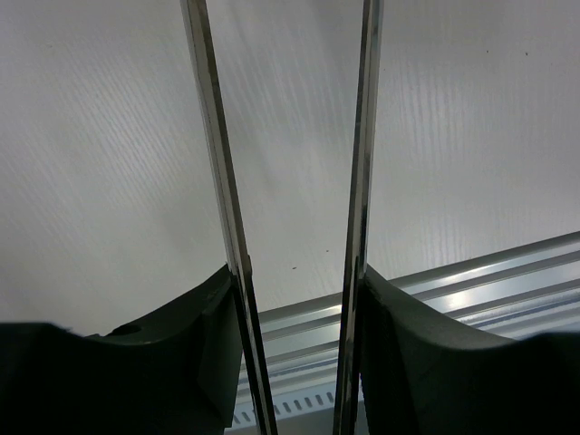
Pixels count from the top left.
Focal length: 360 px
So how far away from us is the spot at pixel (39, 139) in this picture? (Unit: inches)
8 inches
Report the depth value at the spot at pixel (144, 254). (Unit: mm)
254 millimeters
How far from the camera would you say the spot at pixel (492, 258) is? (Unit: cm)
27 centimeters
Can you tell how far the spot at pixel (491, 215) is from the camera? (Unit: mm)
250 millimeters
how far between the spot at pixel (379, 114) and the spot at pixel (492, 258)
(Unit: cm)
15 centimeters
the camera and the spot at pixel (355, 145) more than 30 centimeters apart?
No
